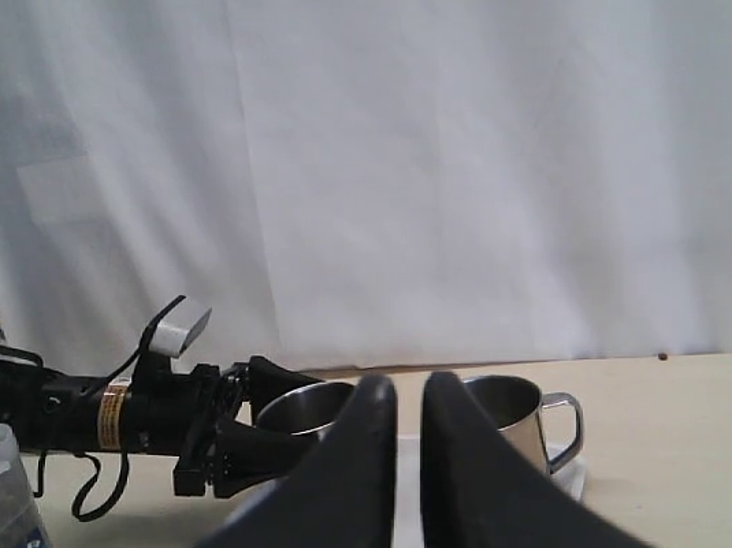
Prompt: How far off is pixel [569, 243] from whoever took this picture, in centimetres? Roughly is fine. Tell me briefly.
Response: It's 64 centimeters away.

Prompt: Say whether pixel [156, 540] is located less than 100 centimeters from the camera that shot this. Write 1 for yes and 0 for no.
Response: 1

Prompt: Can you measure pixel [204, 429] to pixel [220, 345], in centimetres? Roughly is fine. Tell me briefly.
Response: It comes to 37 centimeters.

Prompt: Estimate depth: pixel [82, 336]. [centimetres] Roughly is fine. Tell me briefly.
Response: Approximately 89 centimeters.

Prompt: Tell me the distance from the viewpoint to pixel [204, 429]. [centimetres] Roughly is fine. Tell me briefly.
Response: It's about 45 centimeters away.

